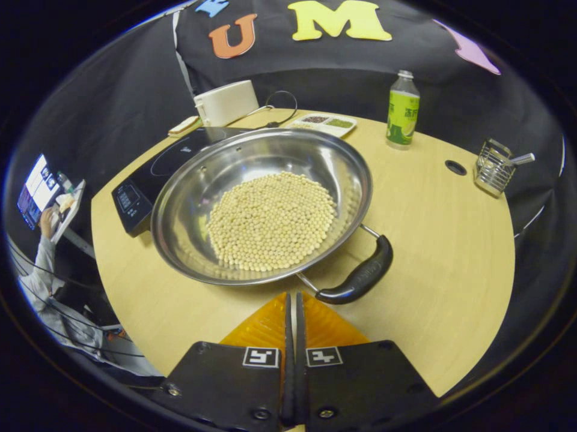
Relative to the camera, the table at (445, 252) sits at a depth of 19.0 centimeters.
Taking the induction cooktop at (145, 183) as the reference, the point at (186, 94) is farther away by 31.6 centimeters.
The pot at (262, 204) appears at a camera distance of 27.0 centimeters.
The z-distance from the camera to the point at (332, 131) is 41.6 centimeters.
